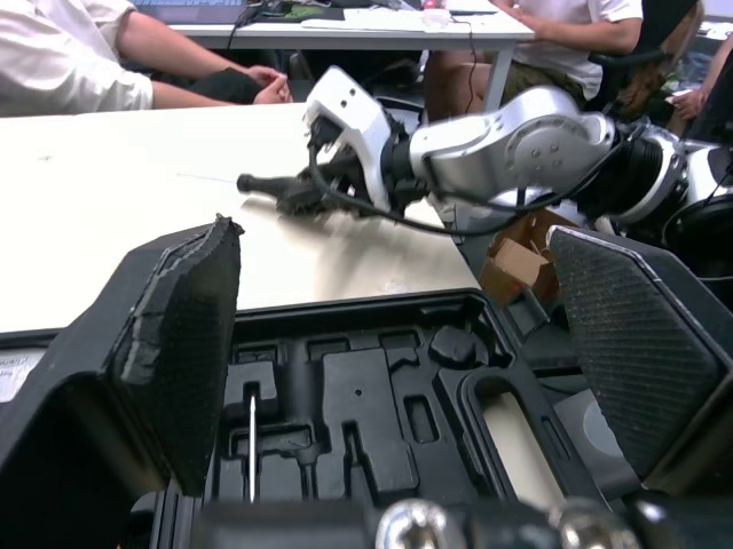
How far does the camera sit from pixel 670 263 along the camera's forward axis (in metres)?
0.073

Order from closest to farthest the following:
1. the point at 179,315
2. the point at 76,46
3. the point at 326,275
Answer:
the point at 179,315, the point at 326,275, the point at 76,46

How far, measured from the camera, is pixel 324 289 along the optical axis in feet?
1.230

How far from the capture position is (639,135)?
33.0 centimetres

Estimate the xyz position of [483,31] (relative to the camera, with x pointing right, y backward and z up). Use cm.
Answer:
(30.8, -117.0, 63.4)

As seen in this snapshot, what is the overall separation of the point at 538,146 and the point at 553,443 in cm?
19.1

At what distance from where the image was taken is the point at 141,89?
83.0 cm

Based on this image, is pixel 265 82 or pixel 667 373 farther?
pixel 265 82

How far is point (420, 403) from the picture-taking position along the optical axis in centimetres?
28.3

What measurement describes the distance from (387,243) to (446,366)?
0.542 ft

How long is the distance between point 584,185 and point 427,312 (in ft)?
0.490

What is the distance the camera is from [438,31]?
115.0 cm

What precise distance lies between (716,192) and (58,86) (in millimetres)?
947

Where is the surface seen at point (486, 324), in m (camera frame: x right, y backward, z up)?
(0.085, -0.318, -0.036)

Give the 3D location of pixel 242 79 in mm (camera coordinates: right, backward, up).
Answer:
(-266, -959, 415)

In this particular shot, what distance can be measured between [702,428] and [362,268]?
344mm

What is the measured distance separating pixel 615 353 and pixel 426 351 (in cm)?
23.8

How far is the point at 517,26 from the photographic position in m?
1.228

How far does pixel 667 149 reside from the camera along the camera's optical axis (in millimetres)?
324

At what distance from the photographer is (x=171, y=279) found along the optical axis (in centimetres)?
6.5

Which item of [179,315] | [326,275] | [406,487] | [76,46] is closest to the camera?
[179,315]

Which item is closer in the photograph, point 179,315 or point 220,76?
point 179,315

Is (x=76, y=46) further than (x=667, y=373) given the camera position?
Yes
